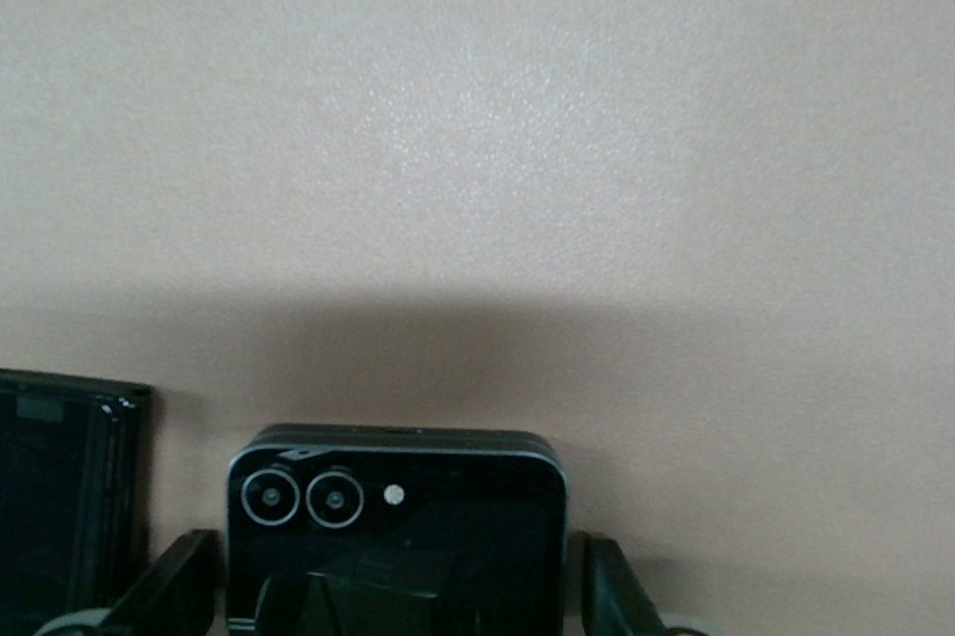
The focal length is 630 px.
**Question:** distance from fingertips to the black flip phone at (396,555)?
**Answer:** 1.5 in

